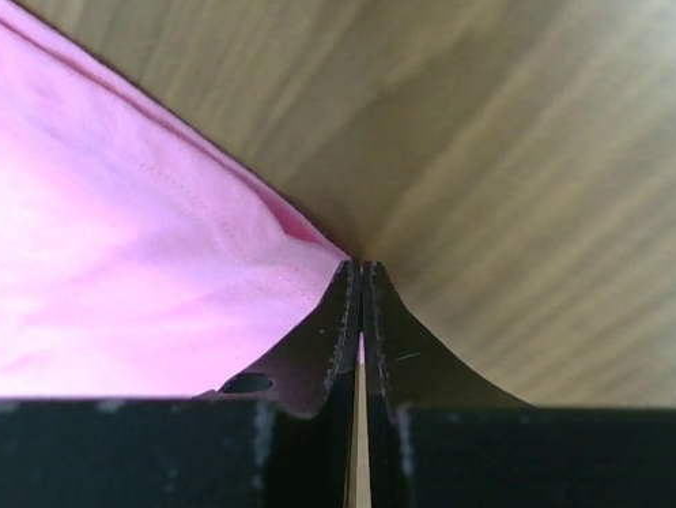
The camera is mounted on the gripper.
How far does the camera sit from point (60,49), in centimetres?
14.5 cm
Judge whether point (669,330) lies more than 10 cm away from the camera. Reply YES or NO.
YES
How far would I have to move to get from point (60,49) to point (590,255) in a straight line, in centimetres?
15.5 cm
What is the distance between point (669,330) and point (563,285), measured point to point, in centimetres?
3.2 cm
